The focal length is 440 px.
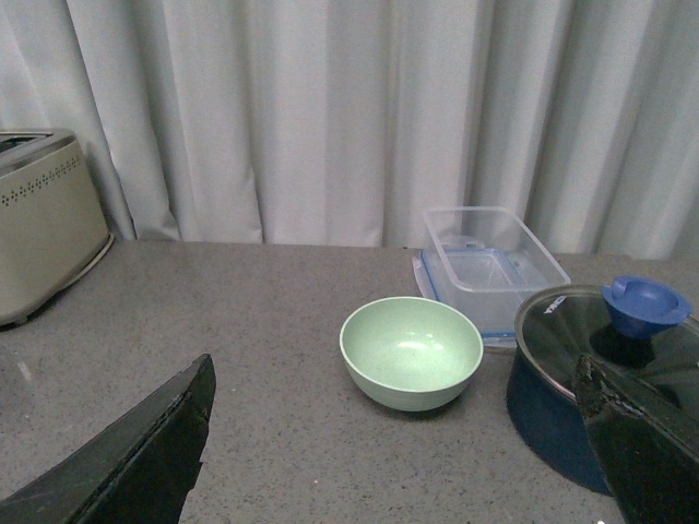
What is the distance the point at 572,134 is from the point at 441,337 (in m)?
0.373

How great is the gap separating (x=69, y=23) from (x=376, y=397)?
0.602m

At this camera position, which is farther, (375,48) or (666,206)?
(666,206)

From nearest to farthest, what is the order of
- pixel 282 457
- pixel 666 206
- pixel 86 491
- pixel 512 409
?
pixel 86 491, pixel 282 457, pixel 512 409, pixel 666 206

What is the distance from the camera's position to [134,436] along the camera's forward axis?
72 mm

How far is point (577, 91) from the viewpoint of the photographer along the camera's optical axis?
0.588m

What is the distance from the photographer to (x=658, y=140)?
603mm

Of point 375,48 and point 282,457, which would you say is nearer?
point 282,457

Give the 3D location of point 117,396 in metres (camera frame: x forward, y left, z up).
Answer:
(0.435, 0.235, -0.131)

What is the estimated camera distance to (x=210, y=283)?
618 millimetres

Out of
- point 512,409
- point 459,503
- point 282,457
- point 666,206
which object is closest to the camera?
point 459,503

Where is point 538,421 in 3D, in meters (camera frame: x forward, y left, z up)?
(0.358, -0.156, -0.128)

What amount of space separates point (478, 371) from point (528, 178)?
0.321 m

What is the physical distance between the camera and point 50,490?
0.062 meters

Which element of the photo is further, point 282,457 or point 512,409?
point 512,409

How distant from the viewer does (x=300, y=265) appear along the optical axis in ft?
2.153

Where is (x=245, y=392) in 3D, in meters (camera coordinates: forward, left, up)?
(0.437, 0.105, -0.126)

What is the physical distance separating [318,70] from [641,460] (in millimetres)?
573

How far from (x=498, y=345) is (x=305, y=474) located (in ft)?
0.845

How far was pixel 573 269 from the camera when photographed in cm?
64.4

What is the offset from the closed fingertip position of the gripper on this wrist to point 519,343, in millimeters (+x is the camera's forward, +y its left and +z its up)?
(261, -133, -41)

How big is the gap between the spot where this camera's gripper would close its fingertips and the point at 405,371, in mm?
365

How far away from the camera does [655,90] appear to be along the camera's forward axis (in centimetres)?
57.8

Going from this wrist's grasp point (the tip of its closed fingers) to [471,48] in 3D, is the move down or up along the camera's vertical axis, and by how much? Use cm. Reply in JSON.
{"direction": "up", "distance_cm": 29.8}

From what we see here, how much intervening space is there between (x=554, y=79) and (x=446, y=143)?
159mm

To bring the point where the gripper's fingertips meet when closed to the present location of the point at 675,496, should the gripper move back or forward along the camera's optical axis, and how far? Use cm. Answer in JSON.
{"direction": "back", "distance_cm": 2.7}

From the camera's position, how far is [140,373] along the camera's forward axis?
46.2 centimetres
